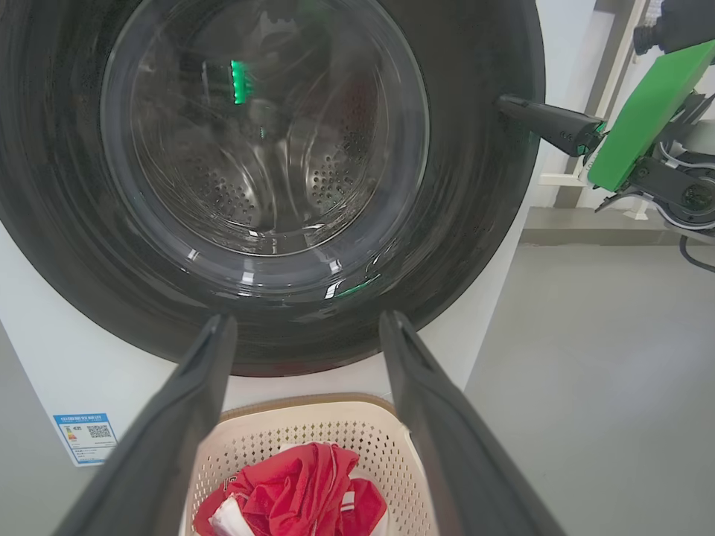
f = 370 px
the blue label near (85, 435) z-depth: 459 mm.
camera depth of the white railing near (560, 180): 1506 mm.
the round black washing machine door near (29, 171) z distance from camera: 278 mm.
straight-line distance the blue label near (85, 435) to the white railing near (560, 180): 1680 mm.
depth to the point at (554, 23): 363 mm.
range to the point at (682, 449): 696 mm.
